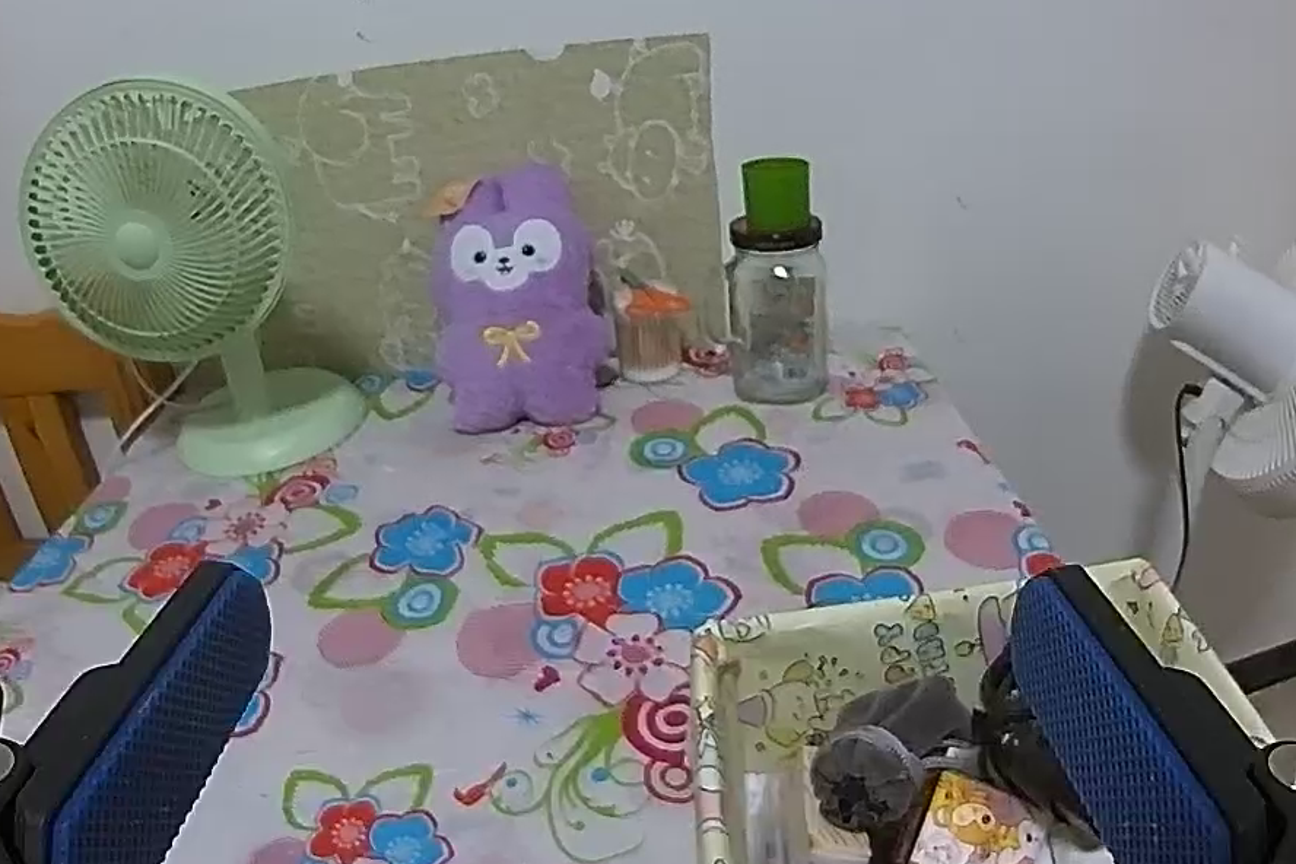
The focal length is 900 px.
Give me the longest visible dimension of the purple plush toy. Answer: approximately 21.4 centimeters
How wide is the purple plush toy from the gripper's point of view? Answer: approximately 12.5 centimeters
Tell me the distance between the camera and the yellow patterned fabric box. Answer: approximately 33.5 centimeters
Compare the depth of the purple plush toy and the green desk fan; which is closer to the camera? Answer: the green desk fan
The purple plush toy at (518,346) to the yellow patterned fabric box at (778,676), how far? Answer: approximately 40.8 centimeters
